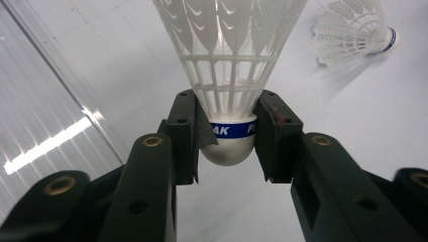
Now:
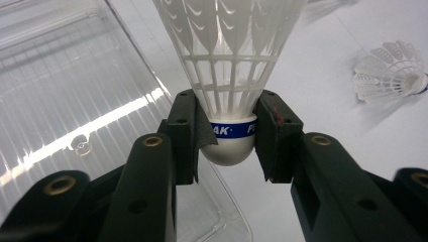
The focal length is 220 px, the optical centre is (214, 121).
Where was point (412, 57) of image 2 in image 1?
[372, 9]
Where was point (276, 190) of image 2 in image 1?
[228, 173]
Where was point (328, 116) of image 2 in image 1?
[286, 84]
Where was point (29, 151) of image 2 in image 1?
out of view
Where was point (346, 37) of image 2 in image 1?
out of view
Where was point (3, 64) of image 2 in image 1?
out of view
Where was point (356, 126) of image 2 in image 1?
[318, 93]
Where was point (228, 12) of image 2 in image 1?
moved
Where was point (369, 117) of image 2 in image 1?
[333, 82]
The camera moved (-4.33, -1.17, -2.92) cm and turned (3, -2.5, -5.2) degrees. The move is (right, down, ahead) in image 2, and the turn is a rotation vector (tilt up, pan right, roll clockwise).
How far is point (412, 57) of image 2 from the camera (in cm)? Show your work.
In image 1: (372, 9)
Lens distortion: small
Without the rotation = (372, 9) rotated by (-3, 2.5, 5.2) degrees = (392, 35)
Shift in y = 35 - 57 = -22 px
Pixels from centre = 35 - 121 = -86 px
Depth = (focal length · move down - pixels from centre · move ahead) / shift = (220 · (-1.17) - (-86) · (-2.92)) / (-22) = (-257.4 - 251.12) / (-22) = -508.52 / (-22) = 23.1 cm
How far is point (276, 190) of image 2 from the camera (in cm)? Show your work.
In image 1: (228, 173)
Lens distortion: small
Without the rotation = (228, 173) rotated by (-3, 2.5, 5.2) degrees = (233, 187)
Shift in x = 233 - 276 = -43 px
Pixels from centre = 233 - 214 = 19 px
Depth = (focal length · move right - pixels from centre · move ahead) / shift = (220 · (-4.33) - 19 · (-2.92)) / (-43) = (-952.6 - (-55.48)) / (-43) = -897.12 / (-43) = 20.9 cm
